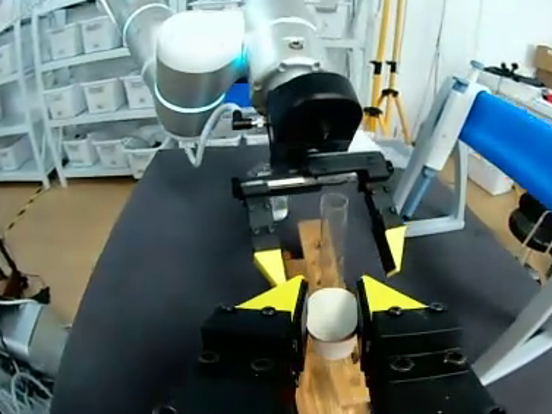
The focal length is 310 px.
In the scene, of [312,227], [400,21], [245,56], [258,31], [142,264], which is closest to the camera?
[258,31]

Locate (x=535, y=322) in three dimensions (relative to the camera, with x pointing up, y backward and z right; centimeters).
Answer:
(-11.2, -18.3, 21.3)

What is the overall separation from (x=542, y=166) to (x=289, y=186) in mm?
236

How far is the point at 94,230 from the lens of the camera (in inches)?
66.70

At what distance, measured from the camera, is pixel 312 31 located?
1.013ft

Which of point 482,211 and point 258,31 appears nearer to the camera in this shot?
point 258,31

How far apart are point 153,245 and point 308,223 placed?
10.71 inches

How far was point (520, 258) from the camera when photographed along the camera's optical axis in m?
1.179

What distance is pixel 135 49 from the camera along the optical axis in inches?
16.25

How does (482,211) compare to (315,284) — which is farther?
(482,211)

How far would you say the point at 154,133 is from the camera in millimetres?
2077

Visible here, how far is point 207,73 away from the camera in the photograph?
32.0cm

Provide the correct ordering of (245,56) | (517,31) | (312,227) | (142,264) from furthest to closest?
(517,31), (142,264), (312,227), (245,56)

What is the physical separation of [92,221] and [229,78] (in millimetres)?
1837

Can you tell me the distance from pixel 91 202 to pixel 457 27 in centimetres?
326.8

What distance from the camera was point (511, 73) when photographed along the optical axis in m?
1.635

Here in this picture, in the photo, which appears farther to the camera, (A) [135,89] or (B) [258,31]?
(A) [135,89]

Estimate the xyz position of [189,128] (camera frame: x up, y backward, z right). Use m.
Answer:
(0.102, -0.394, -0.118)

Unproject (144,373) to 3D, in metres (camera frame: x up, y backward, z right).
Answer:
(-0.199, -0.305, -0.164)

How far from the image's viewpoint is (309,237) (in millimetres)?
373

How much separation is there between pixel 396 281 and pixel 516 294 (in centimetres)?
19.3

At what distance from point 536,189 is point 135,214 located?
0.622 metres

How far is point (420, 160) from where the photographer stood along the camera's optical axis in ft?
1.326
